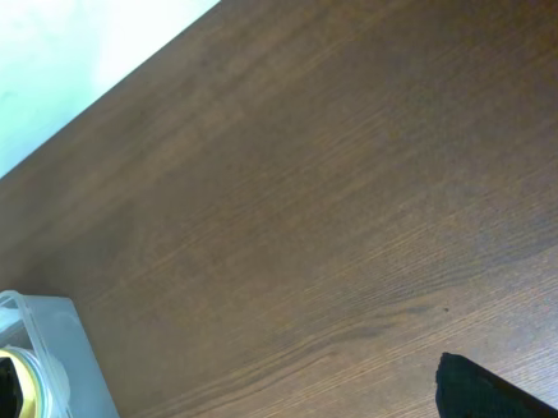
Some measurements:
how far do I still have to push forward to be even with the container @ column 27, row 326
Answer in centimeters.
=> 28.2
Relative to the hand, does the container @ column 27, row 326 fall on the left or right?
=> left
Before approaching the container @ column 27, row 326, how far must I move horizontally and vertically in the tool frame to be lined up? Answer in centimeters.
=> 20.5 to the left / 20.6 down
